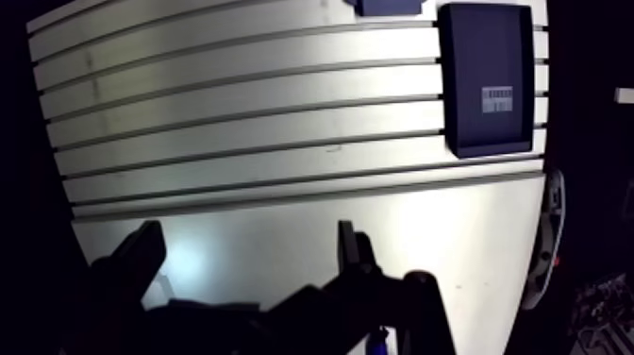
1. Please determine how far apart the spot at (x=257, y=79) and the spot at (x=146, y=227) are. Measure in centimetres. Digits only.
34.0
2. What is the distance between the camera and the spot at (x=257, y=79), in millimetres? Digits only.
454
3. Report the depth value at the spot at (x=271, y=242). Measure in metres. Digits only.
0.533
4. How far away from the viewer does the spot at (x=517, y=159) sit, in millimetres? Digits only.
495
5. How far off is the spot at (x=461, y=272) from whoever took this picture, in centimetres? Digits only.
56.2
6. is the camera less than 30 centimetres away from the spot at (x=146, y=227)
Yes
